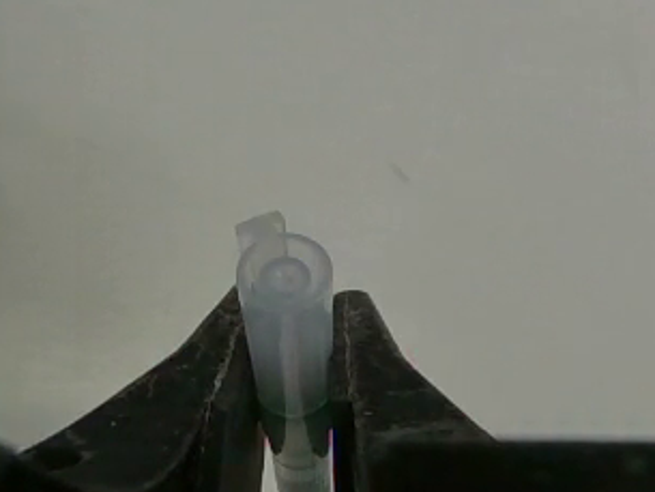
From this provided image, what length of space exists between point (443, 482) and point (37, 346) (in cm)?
35.0

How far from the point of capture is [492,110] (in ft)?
1.52

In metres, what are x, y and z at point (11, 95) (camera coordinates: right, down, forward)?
(-0.142, -0.068, 0.377)

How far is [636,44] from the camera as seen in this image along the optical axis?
1.678 ft

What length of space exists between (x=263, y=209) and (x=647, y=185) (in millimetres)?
234

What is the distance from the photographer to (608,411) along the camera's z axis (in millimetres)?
447

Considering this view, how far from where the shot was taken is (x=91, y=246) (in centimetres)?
37.5

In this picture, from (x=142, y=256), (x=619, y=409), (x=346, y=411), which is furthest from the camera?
(x=619, y=409)

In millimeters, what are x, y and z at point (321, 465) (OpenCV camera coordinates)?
(-1, 35, 137)

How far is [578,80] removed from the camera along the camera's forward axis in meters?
0.49

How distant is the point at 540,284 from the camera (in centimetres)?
44.9

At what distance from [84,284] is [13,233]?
0.04 metres

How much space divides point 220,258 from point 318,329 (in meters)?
0.28

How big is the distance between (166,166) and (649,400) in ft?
0.93

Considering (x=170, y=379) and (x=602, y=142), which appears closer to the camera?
(x=170, y=379)

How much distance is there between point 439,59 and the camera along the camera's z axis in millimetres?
459

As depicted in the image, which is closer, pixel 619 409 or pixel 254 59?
pixel 254 59

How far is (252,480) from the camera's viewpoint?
116 millimetres

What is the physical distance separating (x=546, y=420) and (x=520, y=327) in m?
0.05

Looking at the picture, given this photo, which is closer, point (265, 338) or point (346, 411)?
point (346, 411)

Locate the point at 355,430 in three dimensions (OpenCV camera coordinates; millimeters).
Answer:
(3, 18, 85)

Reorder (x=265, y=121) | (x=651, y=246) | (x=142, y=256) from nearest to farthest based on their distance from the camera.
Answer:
(x=142, y=256) → (x=265, y=121) → (x=651, y=246)

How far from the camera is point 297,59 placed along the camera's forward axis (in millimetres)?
429
